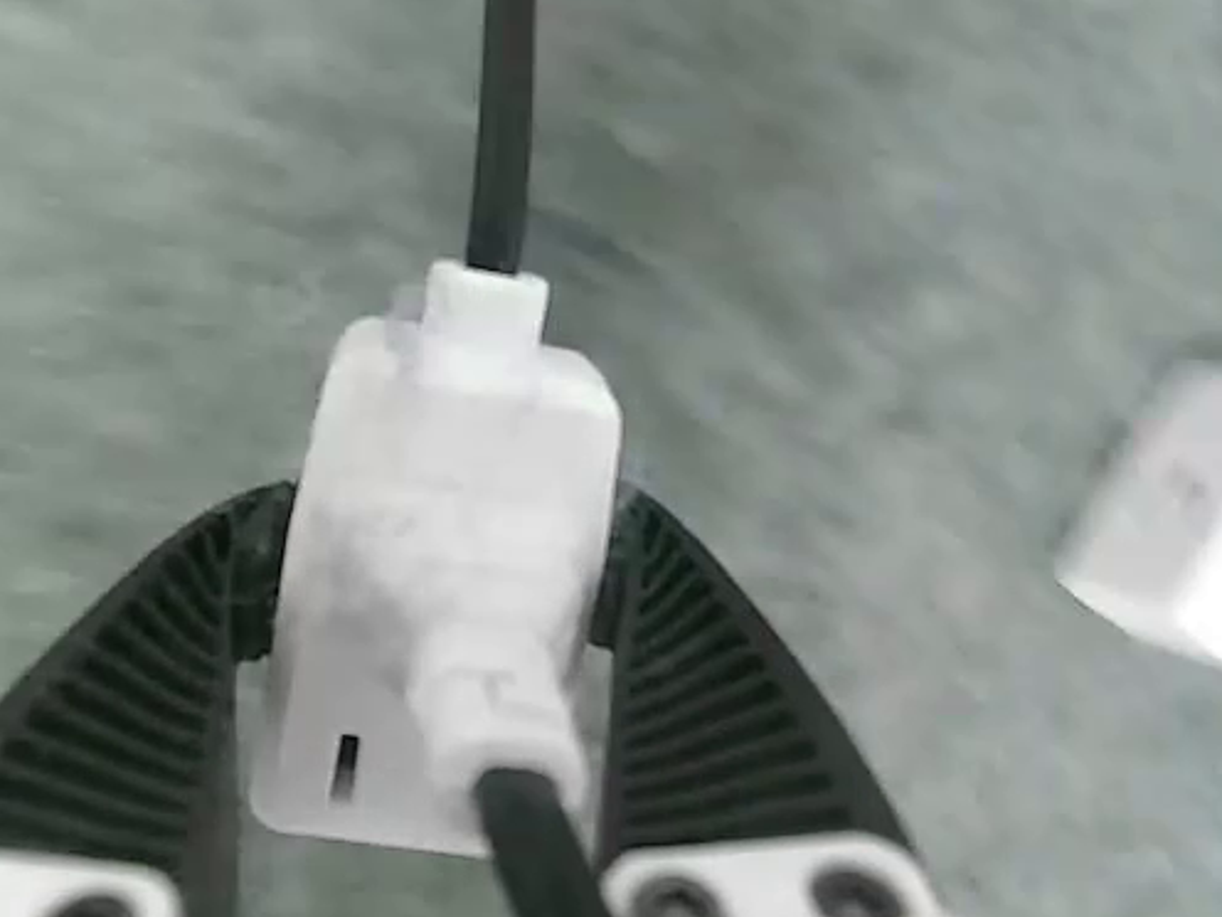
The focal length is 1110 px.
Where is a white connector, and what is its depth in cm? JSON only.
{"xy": [449, 526], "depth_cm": 11.4}
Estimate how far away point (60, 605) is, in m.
0.19
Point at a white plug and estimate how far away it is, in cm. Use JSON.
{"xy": [1161, 548], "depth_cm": 19.3}
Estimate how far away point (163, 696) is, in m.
0.09
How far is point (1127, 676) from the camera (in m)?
0.21
